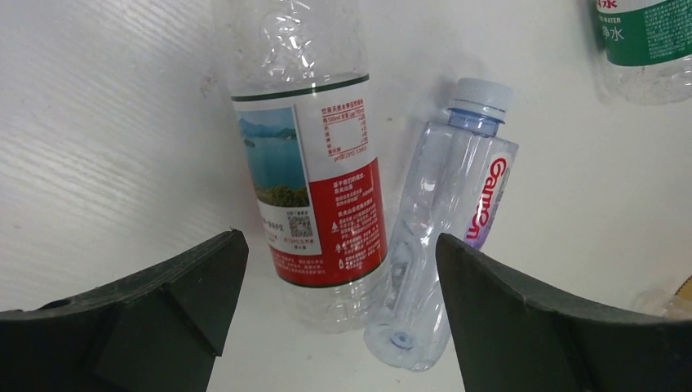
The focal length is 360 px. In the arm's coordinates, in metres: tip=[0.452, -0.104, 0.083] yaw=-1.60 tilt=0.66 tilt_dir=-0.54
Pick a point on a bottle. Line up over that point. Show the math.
Bottle: pixel (464, 157)
Going straight down, the gripper lands at: (333, 231)
Offset right in the picture: about 0.077 m
Offset up in the picture: about 0.025 m
Picture right, in the arm's axes = (cos(yaw), sin(yaw)) = (cos(-1.60), sin(-1.60)) = (-0.029, -1.000)
Picture up, in the arm's axes = (-sin(yaw), cos(yaw)) = (1.000, -0.029)
Move = offset right * picture right + offset up * picture up = 0.077 * (-0.029, -1.000) + 0.025 * (1.000, -0.029) = (0.023, -0.078) m
New position = tip + move = (0.452, -0.104) + (0.023, -0.078) = (0.475, -0.182) m
Length of the move = sqrt(0.023^2 + (-0.078)^2) = 0.081 m
Lined up already (within 0.02 m)? 0.081 >= 0.02, so no
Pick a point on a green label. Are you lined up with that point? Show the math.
Green label: pixel (647, 33)
Going straight down, the gripper lands at: (333, 231)
Offset right in the picture: about 0.207 m
Offset up in the picture: about 0.092 m
Picture right, in the arm's axes = (cos(yaw), sin(yaw)) = (cos(-1.60), sin(-1.60)) = (-0.029, -1.000)
Picture up, in the arm's axes = (-sin(yaw), cos(yaw)) = (1.000, -0.029)
Move = offset right * picture right + offset up * picture up = 0.207 * (-0.029, -1.000) + 0.092 * (1.000, -0.029) = (0.086, -0.210) m
New position = tip + move = (0.452, -0.104) + (0.086, -0.210) = (0.538, -0.314) m
Length of the move = sqrt(0.086^2 + (-0.210)^2) = 0.227 m
Lined up (within 0.02 m)? 0.227 >= 0.02, so no
